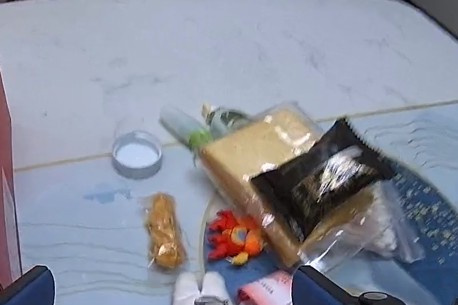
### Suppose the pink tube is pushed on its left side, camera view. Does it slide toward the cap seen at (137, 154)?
no

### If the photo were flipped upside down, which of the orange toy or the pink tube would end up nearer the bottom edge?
the orange toy

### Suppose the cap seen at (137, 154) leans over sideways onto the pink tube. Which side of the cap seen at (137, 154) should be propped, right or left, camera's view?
right

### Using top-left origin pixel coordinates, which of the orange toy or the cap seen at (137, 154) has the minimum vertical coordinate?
the cap

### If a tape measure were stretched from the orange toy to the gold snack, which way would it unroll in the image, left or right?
left

